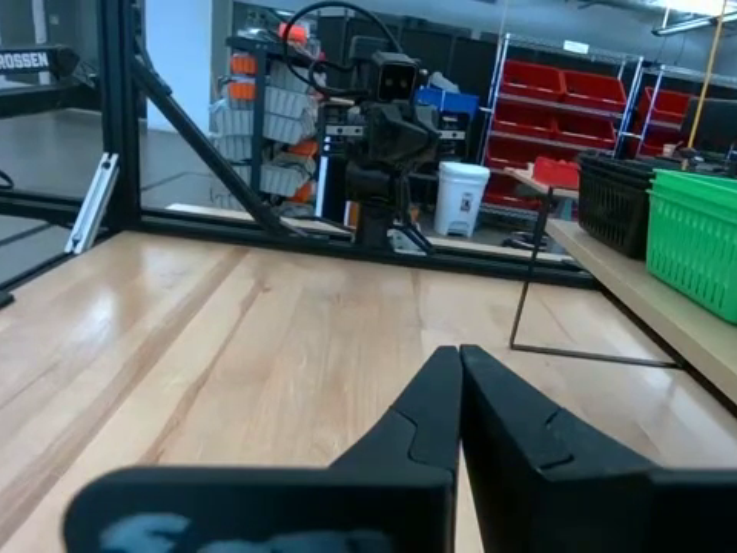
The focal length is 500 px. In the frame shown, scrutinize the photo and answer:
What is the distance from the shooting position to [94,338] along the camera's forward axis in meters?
0.453

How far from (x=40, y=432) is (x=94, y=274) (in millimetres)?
281

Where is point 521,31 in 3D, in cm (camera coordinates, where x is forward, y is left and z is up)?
(363.1, -114.7, 183.6)

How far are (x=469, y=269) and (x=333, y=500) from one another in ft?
2.391

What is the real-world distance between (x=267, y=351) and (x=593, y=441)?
1.408ft

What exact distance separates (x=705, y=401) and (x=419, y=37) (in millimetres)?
3541

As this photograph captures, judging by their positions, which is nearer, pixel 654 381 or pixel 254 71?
pixel 654 381

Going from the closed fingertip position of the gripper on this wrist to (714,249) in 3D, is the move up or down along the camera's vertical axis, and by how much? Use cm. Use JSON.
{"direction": "up", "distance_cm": 3.4}

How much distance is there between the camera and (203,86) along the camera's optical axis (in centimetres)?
385.1

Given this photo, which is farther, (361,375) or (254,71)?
(254,71)

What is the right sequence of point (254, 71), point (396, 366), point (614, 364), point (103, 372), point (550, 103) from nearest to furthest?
1. point (103, 372)
2. point (396, 366)
3. point (614, 364)
4. point (254, 71)
5. point (550, 103)

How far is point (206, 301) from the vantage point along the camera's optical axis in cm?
55.3

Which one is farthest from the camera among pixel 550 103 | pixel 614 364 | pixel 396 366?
pixel 550 103

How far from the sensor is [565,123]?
3.568m

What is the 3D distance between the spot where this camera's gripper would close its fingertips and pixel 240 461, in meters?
0.268

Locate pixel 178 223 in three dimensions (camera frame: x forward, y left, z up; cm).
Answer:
(74.4, 27.4, 7.7)

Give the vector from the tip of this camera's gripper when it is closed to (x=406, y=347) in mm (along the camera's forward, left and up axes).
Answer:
(401, -20, -54)

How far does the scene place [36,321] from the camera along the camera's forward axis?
46.9 centimetres

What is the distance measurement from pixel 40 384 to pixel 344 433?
0.228 meters

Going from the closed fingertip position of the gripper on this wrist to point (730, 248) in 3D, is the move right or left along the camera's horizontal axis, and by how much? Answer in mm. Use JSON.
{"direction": "right", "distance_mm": 178}

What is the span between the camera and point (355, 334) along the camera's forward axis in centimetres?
52.1

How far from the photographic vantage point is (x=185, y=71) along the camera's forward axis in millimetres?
3844

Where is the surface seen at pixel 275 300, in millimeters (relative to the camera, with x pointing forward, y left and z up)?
(575, 104, -27)

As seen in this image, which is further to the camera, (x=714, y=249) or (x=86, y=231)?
(x=86, y=231)

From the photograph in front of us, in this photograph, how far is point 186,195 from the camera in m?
3.104

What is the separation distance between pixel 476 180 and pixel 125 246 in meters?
3.303

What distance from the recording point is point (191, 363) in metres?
0.436
